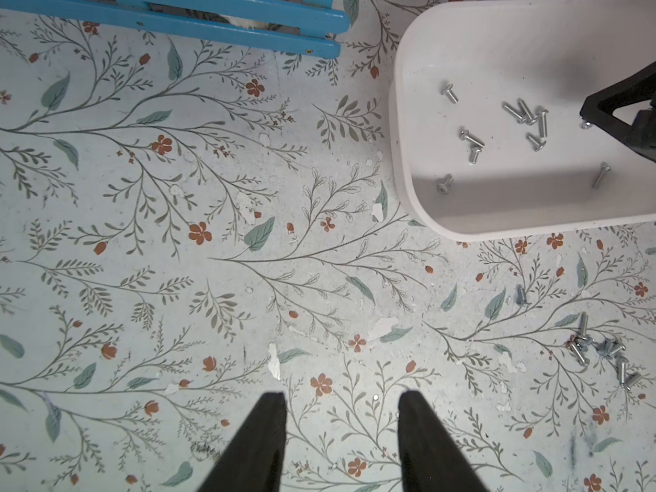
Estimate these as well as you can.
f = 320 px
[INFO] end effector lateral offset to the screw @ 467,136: Right 0.107 m.
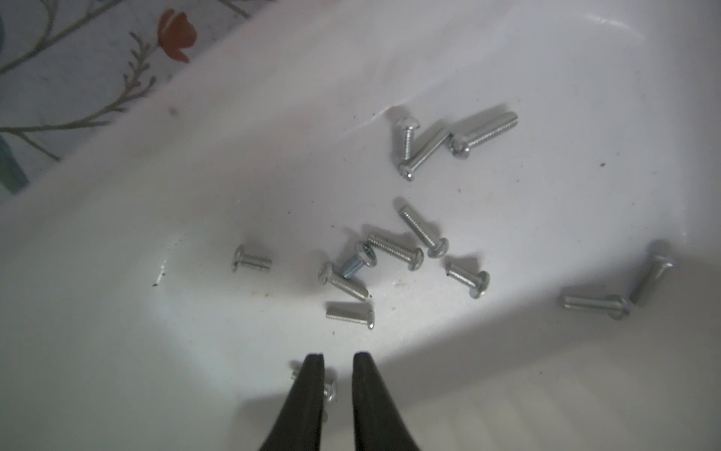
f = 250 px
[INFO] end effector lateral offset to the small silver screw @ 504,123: Right 0.057 m.
